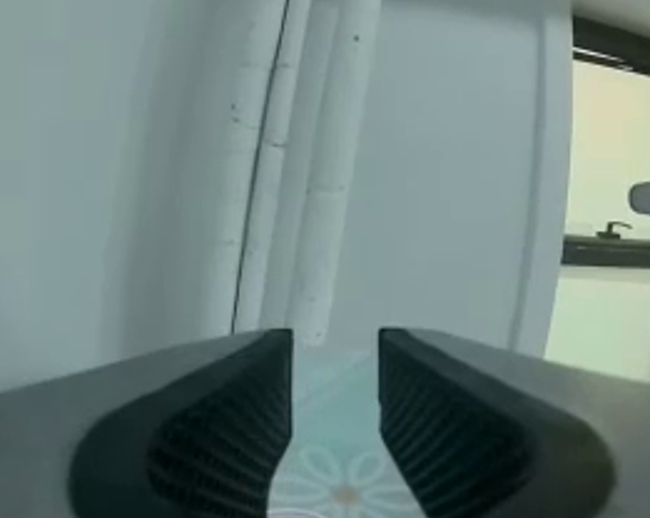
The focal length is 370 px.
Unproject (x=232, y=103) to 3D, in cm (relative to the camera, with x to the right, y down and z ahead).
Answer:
(-18.4, -29.7, 67.7)

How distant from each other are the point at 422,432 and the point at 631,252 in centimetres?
169.3

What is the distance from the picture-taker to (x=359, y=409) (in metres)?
0.560

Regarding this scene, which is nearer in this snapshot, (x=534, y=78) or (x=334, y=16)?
(x=334, y=16)

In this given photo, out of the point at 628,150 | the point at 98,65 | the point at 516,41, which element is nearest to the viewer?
the point at 98,65

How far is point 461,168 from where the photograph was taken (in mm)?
930

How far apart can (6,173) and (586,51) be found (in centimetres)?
176.5

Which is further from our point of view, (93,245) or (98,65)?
(93,245)

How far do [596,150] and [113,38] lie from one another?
1.647 metres

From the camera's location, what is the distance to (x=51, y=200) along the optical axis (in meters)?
0.594

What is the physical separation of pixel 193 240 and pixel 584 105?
4.826 feet

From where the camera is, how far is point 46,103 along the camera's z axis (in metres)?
0.507

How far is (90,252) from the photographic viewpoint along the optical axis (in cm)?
76.6

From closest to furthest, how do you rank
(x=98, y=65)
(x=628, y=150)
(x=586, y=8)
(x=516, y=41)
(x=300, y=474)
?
(x=300, y=474)
(x=98, y=65)
(x=516, y=41)
(x=586, y=8)
(x=628, y=150)

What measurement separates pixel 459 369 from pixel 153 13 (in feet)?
3.268

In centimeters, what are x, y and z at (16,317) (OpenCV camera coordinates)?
(-51.7, 12.8, 55.8)

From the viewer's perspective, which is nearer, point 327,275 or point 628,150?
point 327,275

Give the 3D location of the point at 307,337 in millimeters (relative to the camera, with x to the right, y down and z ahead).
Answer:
(-34, 154, 753)

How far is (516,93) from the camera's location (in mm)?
889

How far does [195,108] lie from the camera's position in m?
0.878

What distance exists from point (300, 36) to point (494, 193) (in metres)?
0.648

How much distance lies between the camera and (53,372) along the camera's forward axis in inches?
27.17

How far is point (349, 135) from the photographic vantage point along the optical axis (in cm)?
68.7
